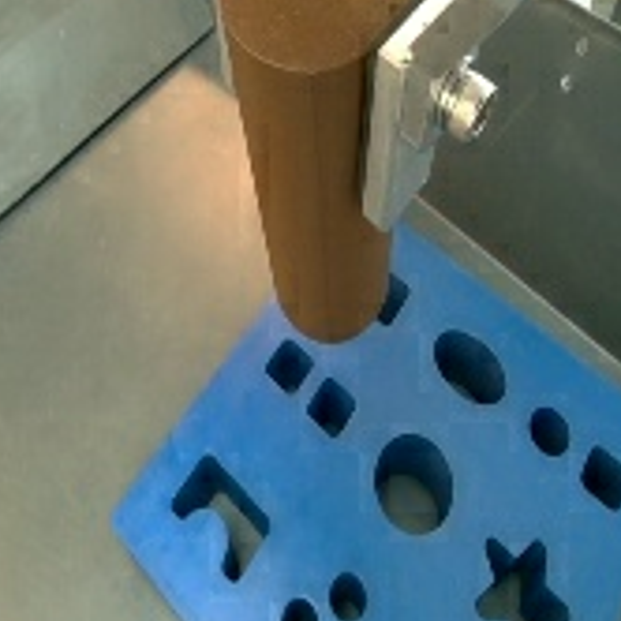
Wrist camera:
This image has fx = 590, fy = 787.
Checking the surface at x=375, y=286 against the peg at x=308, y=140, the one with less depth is the peg at x=308, y=140.
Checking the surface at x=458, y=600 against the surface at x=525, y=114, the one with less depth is the surface at x=458, y=600.
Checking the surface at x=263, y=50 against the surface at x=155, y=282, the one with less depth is the surface at x=263, y=50.
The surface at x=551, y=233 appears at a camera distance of 16 in.
